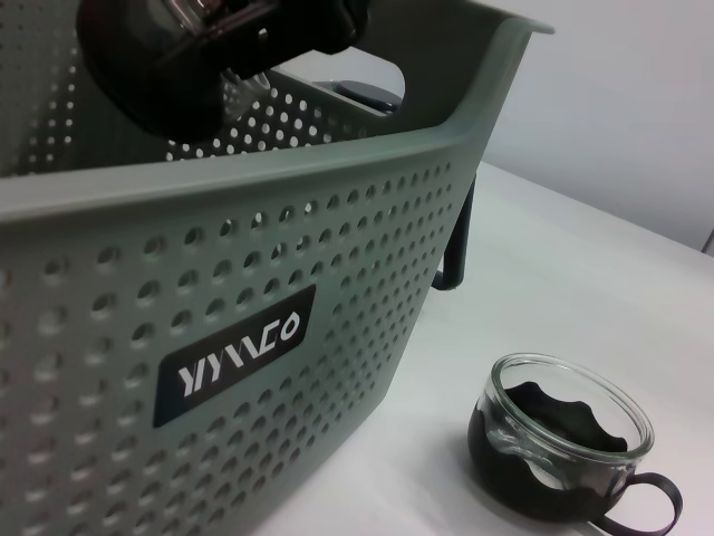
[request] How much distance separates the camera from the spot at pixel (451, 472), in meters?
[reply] Around 0.318 m.
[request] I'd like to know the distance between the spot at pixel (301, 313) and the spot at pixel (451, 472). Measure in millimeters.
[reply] Around 159 mm.
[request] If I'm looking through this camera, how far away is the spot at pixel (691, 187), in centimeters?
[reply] Around 81.0 cm.
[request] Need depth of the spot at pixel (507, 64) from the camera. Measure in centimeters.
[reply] Around 23.2 cm.
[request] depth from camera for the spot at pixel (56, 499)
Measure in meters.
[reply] Around 0.145 m.
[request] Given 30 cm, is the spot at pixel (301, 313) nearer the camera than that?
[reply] Yes.
